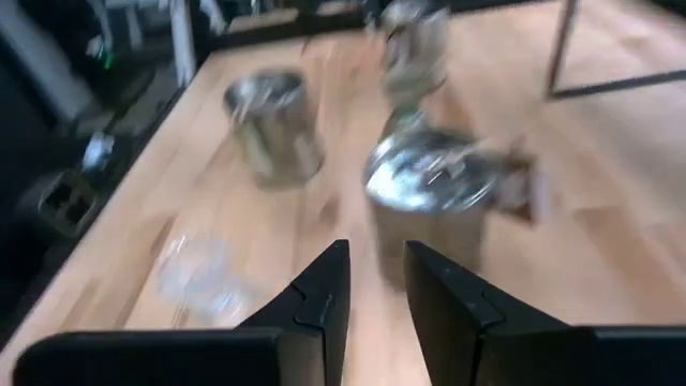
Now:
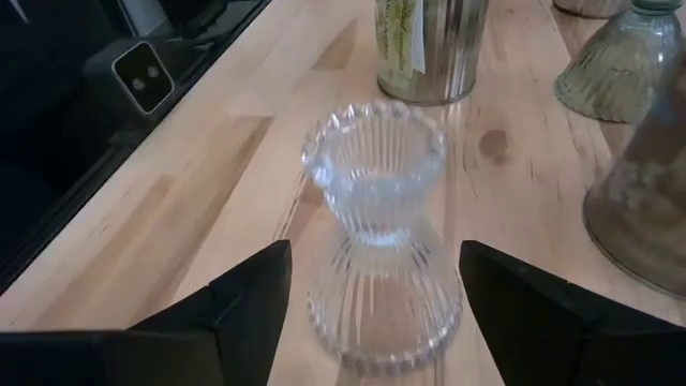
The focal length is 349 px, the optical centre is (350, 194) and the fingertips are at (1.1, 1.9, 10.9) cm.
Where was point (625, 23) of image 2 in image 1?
[397, 119]
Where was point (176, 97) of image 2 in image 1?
[97, 208]
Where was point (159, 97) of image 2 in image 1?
[81, 214]
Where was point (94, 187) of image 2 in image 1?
[34, 297]
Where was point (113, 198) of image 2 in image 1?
[52, 304]
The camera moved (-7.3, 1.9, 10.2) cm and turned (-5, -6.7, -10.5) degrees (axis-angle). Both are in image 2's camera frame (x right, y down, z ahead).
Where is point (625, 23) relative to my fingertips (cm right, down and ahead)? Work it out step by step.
In image 1: (397, 119)
Lens distortion: small
With the camera's turn undone = (397, 119) rotated by (5, 6.7, 10.5) degrees = (457, 98)
Shift in x = 457 - 625 = -168 px
Pixels from centre = 457 - 350 = 107 px
Depth = (focal length * move right - pixels from centre * move ahead) / shift = (349 * (-7.3) - 107 * 10.2) / (-168) = (-2547.7 - 1091.4) / (-168) = -3639.1 / (-168) = 21.7 cm
Right of the camera ≈ 17.3 cm
Down from the camera ≈ -10.8 cm
From the fingertips = (right, down, depth) - fingertips = (17.3, -10.8, 21.7) - (1.1, 1.9, 10.9) = (16.2, -12.7, 10.8) cm
Is that point where the fingertips would close? no
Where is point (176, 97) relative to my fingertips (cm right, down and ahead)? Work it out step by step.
In image 1: (97, 208)
Lens distortion: small
With the camera's turn undone = (97, 208) rotated by (5, 6.7, 10.5) degrees = (157, 138)
Shift in y = 138 - 97 = 41 px
Pixels from centre = 138 - 194 = -56 px
Depth = (focal length * move down - pixels from centre * move ahead) / shift = (349 * 1.9 - (-56) * 10.2) / 41 = (663.1 - (-571.2)) / 41 = 1234.3 / 41 = 30.1 cm
Right of the camera ≈ -15.2 cm
Down from the camera ≈ -8.4 cm
From the fingertips = (right, down, depth) - fingertips = (-15.2, -8.4, 30.1) - (1.1, 1.9, 10.9) = (-16.3, -10.3, 19.2) cm
Is that point where the fingertips would close? no
